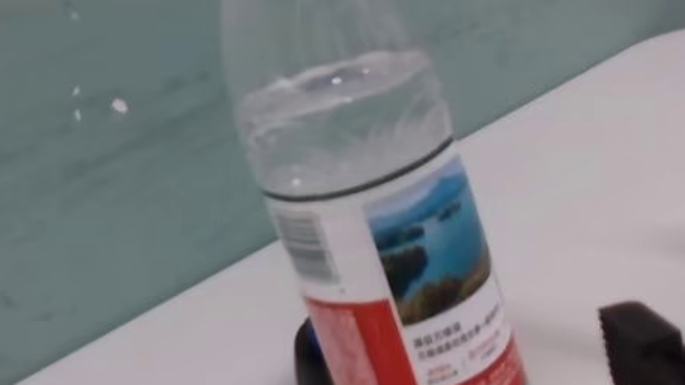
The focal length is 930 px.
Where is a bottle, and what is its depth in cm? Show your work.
Location: (339, 103)
Opposite edges: (260, 184), (450, 124)
Size in pixels = √((450 - 260)² + (184 - 124)²) = 199 px
Physical size ≈ 6.0 cm
Distance = focal length · physical size / size in pixels = 930 · 6.0 / 199 = 28.0 cm
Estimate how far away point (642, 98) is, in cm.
64.2
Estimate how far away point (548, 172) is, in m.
0.58
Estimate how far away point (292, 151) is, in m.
0.28
